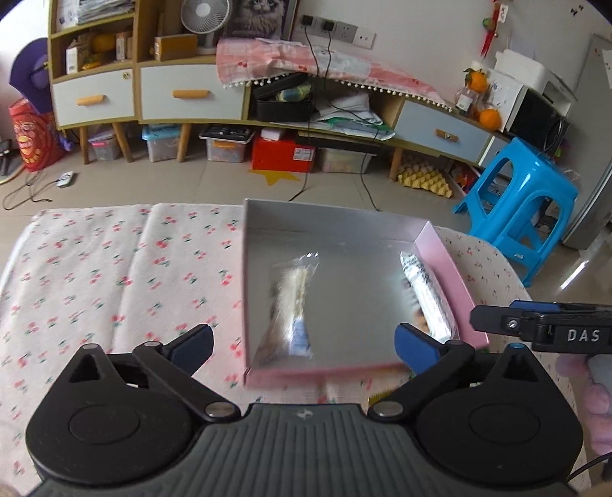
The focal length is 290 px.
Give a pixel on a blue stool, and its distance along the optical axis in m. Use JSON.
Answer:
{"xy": [524, 207], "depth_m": 0.738}

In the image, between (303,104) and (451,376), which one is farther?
(303,104)

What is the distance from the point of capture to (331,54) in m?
0.786

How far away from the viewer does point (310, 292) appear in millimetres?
304

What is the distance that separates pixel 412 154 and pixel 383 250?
1.158 meters

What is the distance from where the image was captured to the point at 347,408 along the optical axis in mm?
61

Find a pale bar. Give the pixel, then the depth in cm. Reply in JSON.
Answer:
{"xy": [292, 302], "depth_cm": 24.9}

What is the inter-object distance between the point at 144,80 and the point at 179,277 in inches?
32.67

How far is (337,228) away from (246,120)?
28.41 inches

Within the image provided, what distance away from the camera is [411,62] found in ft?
3.165

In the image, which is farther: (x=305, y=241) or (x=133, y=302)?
(x=305, y=241)

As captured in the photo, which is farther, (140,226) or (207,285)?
(140,226)

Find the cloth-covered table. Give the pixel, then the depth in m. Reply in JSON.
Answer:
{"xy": [114, 267], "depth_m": 0.267}

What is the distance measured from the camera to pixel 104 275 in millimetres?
257

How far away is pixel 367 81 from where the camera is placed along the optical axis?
0.810m

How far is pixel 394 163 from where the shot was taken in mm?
1110

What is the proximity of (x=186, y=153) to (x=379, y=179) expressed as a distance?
0.811m

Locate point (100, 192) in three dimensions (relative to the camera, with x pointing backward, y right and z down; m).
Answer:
(-0.807, -0.722, -0.241)

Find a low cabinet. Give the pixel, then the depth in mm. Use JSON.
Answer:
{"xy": [191, 96], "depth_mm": 763}

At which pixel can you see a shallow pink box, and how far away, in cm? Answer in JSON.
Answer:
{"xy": [445, 264], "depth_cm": 33.4}

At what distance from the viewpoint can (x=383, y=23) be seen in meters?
0.836

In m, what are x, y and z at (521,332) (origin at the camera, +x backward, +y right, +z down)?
(-0.136, 0.137, 0.046)
